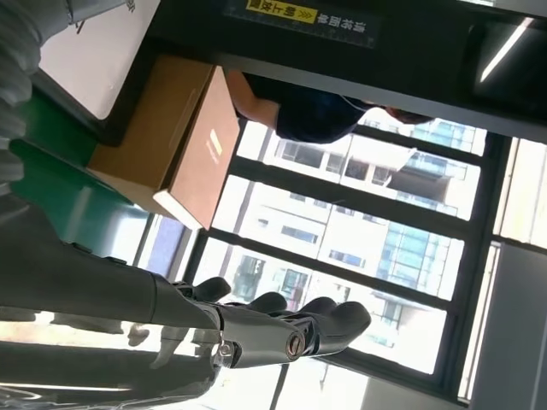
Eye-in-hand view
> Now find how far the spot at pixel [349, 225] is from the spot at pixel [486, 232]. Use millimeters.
835 mm
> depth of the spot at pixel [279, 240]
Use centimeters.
244.8 cm
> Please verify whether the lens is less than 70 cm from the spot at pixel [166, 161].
yes
